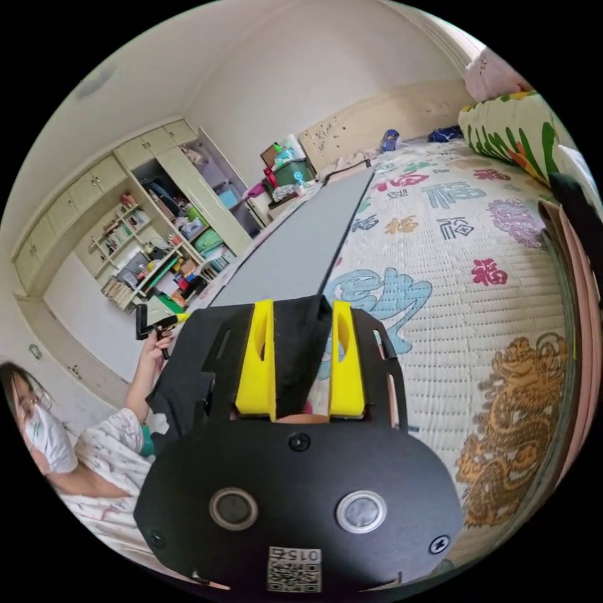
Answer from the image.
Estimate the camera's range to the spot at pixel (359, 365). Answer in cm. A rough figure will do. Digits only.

7

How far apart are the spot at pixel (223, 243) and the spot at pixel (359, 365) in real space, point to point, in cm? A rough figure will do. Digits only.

355

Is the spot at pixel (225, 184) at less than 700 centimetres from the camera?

Yes.

